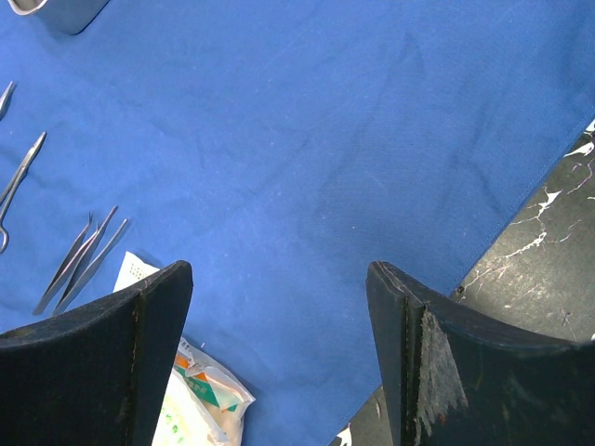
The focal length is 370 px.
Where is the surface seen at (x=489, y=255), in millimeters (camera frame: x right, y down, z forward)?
(121, 19, 230)

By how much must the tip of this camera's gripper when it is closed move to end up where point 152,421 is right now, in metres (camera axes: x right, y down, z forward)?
(-0.034, 0.040, -0.044)

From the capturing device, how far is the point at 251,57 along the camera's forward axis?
29.4 cm

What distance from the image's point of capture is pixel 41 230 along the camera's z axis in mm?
360

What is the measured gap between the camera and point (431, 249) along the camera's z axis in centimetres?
23.5

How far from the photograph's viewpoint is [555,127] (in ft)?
0.712

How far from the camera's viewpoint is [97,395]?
7.5 centimetres

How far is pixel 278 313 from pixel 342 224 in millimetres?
80

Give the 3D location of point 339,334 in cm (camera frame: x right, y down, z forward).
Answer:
(2.8, 7.4, 25.0)

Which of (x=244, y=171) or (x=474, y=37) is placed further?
(x=244, y=171)

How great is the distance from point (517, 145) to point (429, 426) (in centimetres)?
19.9

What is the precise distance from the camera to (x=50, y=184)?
361mm

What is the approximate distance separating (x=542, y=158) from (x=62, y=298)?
1.313 feet

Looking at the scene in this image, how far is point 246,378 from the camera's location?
0.887 ft

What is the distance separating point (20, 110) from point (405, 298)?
0.457 m

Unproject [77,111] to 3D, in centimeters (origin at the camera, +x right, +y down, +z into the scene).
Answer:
(-21.8, -11.4, 35.7)

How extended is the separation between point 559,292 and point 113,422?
9.41 inches

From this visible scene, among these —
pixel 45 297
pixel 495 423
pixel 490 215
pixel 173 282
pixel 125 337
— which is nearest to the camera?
pixel 495 423

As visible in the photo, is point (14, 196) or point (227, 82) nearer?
point (227, 82)

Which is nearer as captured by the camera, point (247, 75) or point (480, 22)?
point (480, 22)

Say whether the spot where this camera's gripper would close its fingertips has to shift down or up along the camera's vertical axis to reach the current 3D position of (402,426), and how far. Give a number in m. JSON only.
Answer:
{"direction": "down", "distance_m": 0.040}

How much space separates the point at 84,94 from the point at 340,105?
0.859ft

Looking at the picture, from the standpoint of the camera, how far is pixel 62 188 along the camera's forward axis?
1.162 feet

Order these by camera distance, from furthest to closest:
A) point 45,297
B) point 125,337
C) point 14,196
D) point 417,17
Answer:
point 14,196
point 45,297
point 417,17
point 125,337

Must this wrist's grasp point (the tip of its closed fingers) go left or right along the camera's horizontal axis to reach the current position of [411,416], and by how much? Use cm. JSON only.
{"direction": "right", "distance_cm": 3.8}

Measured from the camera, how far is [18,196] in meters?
0.377

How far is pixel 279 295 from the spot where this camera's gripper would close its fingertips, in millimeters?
123
